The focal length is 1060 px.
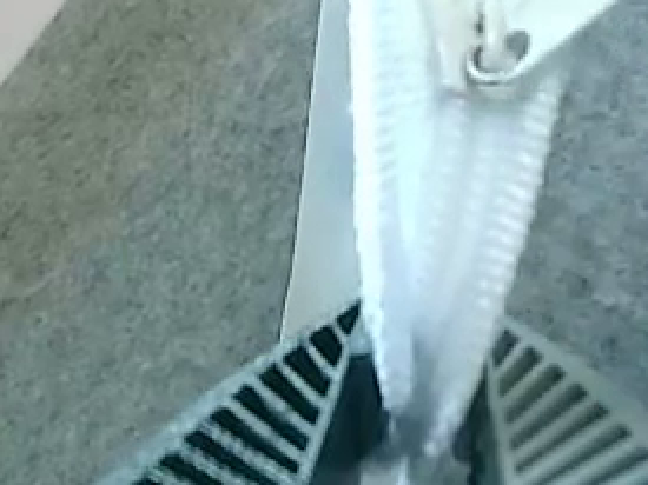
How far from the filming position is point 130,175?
0.390 m

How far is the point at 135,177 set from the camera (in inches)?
15.26

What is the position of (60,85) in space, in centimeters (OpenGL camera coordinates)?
(-10.7, 6.4, -44.3)

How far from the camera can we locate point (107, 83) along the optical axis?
0.426 m

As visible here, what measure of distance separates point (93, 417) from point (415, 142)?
0.793 feet

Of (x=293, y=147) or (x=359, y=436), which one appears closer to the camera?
(x=359, y=436)

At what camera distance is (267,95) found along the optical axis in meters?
0.371

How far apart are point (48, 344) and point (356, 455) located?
0.870 ft

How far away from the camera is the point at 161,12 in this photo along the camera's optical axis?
431 mm

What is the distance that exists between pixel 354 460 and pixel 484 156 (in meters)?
0.037

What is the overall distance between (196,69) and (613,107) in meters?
0.173

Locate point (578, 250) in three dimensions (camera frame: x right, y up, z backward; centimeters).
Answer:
(6.5, -0.2, -26.9)

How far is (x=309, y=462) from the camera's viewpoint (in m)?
0.109

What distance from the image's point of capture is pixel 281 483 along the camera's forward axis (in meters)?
0.107

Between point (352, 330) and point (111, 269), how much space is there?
253 mm

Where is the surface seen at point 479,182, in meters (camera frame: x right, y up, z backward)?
(0.018, 0.007, -0.120)

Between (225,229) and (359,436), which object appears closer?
(359,436)

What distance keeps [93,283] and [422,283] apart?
0.869 ft

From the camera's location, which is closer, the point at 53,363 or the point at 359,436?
the point at 359,436

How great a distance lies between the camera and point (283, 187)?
34.5cm

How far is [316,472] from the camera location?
0.109 m
